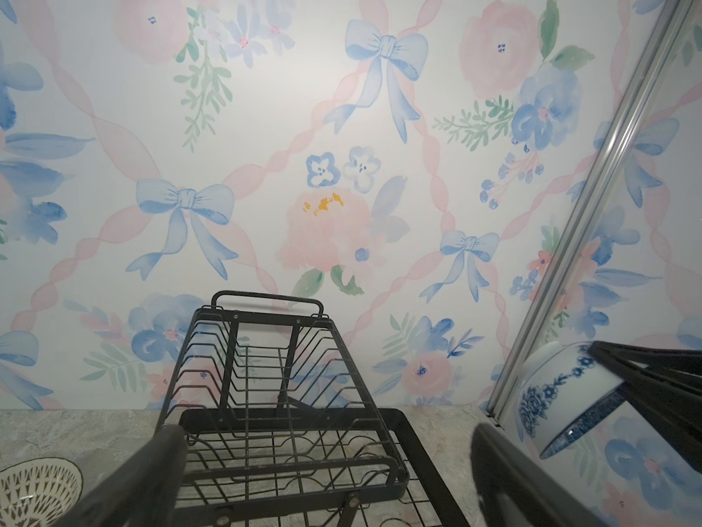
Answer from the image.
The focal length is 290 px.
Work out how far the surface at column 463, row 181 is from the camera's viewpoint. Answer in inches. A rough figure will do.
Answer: It's about 24 in away.
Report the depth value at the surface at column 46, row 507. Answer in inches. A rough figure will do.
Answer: The camera is 13 in from the surface at column 46, row 507.
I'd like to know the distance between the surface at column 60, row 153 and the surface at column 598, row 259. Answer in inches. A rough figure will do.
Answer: Close to 39 in.
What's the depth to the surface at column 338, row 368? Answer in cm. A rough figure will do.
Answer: I'd estimate 65 cm.
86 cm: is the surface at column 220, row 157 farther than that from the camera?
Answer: no
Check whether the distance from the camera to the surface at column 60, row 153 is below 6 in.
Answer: no
